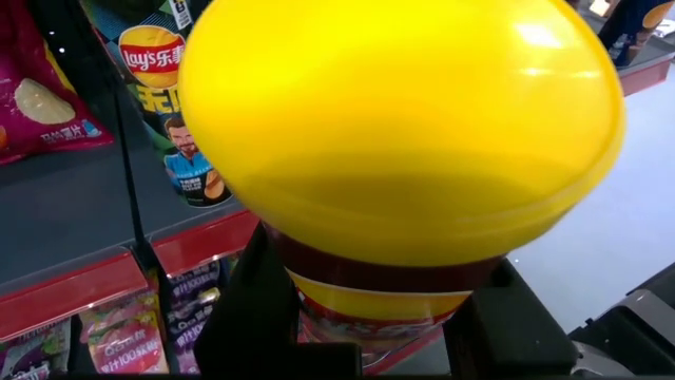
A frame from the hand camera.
[INFO] closer to camera (point (76, 248) vs point (166, 302)): point (76, 248)
[INFO] point (64, 301) farther than point (516, 311) by: 220 millimeters
[INFO] Distance (point (76, 248), point (516, 311)): 358 millimeters
